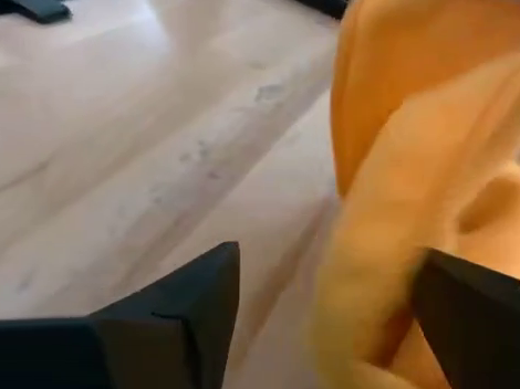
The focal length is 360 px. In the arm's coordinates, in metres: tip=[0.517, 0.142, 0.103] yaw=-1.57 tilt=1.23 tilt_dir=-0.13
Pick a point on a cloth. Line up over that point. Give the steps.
Cloth: at (372, 265)
Where the gripper would land: (317, 260)
Offset right in the image ≈ 0.008 m
Offset up in the image ≈ -0.011 m
Image right, in the arm's axes = (cos(yaw), sin(yaw)) = (cos(-1.57), sin(-1.57)) = (0.001, -1.000)
Image up, in the arm's axes = (-sin(yaw), cos(yaw)) = (1.000, 0.001)
Move = offset right * image right + offset up * image up = 0.008 * (0.001, -1.000) + (-0.011) * (1.000, 0.001) = (-0.011, -0.008) m
Goal = tip + move = (0.517, 0.142) + (-0.011, -0.008) = (0.506, 0.134) m
Length of the move = sqrt((-0.011)^2 + (-0.008)^2) = 0.014 m
Lined up to begin with (within 0.02 m)? 0.014 < 0.02, so yes
